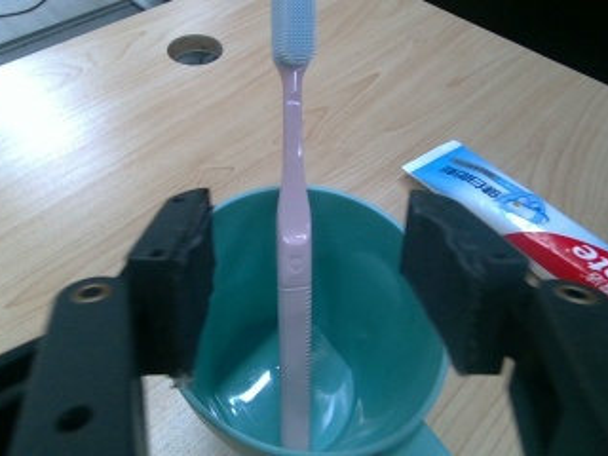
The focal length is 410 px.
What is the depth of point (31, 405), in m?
0.053
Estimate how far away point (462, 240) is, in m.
0.085
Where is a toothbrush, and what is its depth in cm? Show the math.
Location: (295, 354)
Edges: (278, 225), (310, 225)
Size in pixels = 310 - 278 = 32 px
Physical size ≈ 1.1 cm
Depth = focal length * physical size / size in pixels = 410 * 1.1 / 32 = 14.1 cm
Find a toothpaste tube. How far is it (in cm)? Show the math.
Location: (574, 257)
Edges: (539, 271), (572, 222)
Size in pixels = sqrt((572 - 539)^2 + (271 - 222)^2) = 59 px
Physical size ≈ 3.5 cm
Depth = focal length * physical size / size in pixels = 410 * 3.5 / 59 = 24.3 cm
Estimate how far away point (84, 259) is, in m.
0.239
